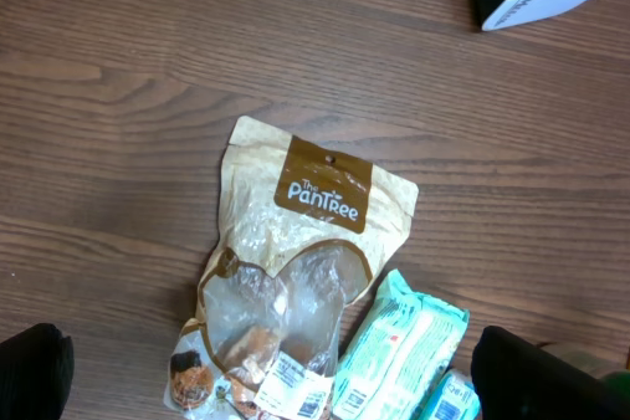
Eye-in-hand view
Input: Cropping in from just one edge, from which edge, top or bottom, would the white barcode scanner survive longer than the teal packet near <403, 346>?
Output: Bottom
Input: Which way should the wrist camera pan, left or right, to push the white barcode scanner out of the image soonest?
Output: Left
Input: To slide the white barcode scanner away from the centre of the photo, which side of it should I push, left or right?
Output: Left
